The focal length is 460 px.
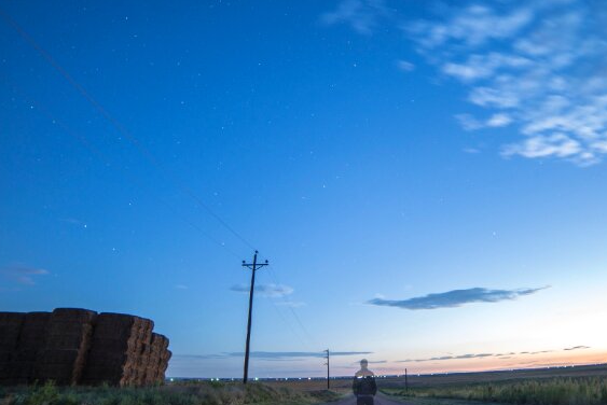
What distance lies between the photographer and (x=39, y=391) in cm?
1411

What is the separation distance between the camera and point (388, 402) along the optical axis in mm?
47167

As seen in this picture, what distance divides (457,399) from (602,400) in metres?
27.5

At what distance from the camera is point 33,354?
82.5 feet

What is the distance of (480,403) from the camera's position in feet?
114

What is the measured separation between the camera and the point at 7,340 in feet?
82.2

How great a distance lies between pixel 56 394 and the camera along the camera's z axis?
14381mm

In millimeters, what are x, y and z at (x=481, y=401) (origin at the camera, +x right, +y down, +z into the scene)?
(15231, 16873, 37804)

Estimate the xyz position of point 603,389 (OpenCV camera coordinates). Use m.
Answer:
(15.23, 9.54, 21.84)

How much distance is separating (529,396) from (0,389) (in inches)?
1169

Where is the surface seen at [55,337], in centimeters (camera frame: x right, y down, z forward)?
(-1203, 681, 2524)

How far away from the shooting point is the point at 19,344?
25252 millimetres

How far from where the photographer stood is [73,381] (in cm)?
2466

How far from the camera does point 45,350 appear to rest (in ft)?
82.0
